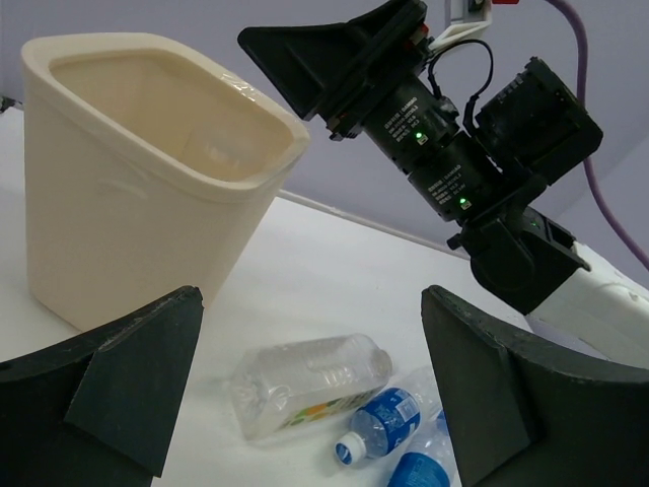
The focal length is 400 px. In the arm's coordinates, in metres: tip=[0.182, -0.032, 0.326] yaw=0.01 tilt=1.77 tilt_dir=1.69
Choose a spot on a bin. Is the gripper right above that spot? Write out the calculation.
Bin: pixel (158, 157)
Spot straight below the gripper: below the image
Gap right in the image ≈ -0.090 m
Gap up in the image ≈ 0.137 m
Image right, in the arm's axes = (cos(yaw), sin(yaw)) = (cos(0.01), sin(0.01)) = (1.000, 0.010)
Image up, in the arm's axes = (-sin(yaw), cos(yaw)) = (-0.010, 1.000)
Move = gap right × image right + gap up × image up = -0.090 × (1.000, 0.010) + 0.137 × (-0.010, 1.000) = (-0.091, 0.136) m
New position = tip + move = (0.182, -0.032) + (-0.091, 0.136) = (0.091, 0.104) m
Length of the move = √((-0.091)² + 0.136²) = 0.164 m
Lined up (within 0.02 m)? 0.164 ≥ 0.02, so no
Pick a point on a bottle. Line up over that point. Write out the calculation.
Bottle: pixel (285, 386)
Spot straight below the gripper: below the image
Gap right in the image ≈ 0.088 m
Gap up in the image ≈ 0.129 m
Image right, in the arm's axes = (cos(yaw), sin(yaw)) = (cos(0.01), sin(0.01)) = (1.000, 0.010)
Image up, in the arm's axes = (-sin(yaw), cos(yaw)) = (-0.010, 1.000)
Move = gap right × image right + gap up × image up = 0.088 × (1.000, 0.010) + 0.129 × (-0.010, 1.000) = (0.087, 0.130) m
New position = tip + move = (0.182, -0.032) + (0.087, 0.130) = (0.269, 0.098) m
Length of the move = √(0.087² + 0.130²) = 0.156 m
Lined up already (within 0.02 m)? 0.156 ≥ 0.02, so no
